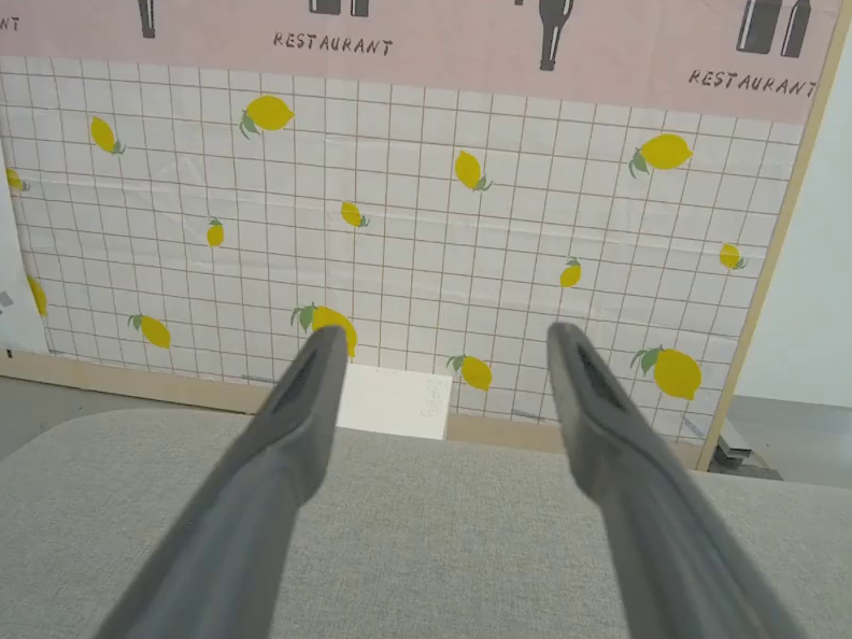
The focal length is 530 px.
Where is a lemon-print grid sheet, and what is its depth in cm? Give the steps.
Location: (434, 261)
Endpoints: (15, 205), (755, 284)
Span in pixels = sqrt((755 - 15)^2 + (284 - 205)^2) = 744 px
Physical span ≈ 123.9 cm
Depth = focal length * physical span / span in pixels = 530 * 123.9 / 744 = 88.3 cm
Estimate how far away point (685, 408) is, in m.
0.89
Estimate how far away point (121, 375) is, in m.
1.03
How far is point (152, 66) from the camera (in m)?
0.80
